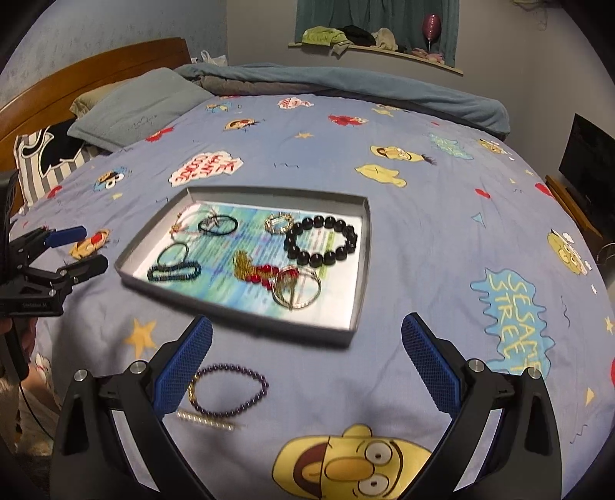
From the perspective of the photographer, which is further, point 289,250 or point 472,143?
point 472,143

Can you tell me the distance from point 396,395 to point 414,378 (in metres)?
0.023

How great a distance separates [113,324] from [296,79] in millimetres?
1186

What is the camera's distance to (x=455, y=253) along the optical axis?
268 millimetres

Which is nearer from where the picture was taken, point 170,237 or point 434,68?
point 170,237

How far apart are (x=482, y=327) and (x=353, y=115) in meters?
0.774

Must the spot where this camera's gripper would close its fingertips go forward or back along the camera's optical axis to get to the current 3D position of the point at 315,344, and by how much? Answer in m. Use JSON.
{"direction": "forward", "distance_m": 0.067}

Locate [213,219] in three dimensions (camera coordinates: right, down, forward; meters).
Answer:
(-0.136, -0.049, 0.332)

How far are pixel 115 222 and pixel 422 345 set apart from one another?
0.493m

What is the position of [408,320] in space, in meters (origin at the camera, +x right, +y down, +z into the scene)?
(0.050, 0.033, 0.103)

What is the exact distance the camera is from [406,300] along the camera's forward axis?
0.225 meters

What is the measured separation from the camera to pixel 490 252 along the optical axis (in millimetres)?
264

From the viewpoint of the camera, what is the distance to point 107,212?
36.4 centimetres

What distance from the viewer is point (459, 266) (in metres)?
0.251

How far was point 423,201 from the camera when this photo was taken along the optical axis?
349mm

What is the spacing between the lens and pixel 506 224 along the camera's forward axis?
0.311 meters

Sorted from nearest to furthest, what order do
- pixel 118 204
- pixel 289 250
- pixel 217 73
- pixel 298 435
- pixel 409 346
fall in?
pixel 409 346
pixel 298 435
pixel 289 250
pixel 118 204
pixel 217 73

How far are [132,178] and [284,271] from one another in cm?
48.8

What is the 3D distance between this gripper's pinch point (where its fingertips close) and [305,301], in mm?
102

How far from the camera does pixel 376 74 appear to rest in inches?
34.18

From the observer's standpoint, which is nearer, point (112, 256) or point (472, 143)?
point (112, 256)

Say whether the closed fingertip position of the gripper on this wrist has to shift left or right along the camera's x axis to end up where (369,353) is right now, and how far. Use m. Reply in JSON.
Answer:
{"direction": "right", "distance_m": 0.056}

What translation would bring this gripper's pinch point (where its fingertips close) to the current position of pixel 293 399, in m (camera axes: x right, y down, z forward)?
(-0.009, 0.082, 0.034)

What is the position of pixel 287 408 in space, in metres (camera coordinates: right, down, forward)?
(-0.013, 0.125, 0.159)

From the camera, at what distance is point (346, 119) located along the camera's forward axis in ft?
2.251

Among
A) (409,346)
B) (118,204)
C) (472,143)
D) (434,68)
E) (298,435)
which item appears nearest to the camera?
(409,346)

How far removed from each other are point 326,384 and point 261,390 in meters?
0.054
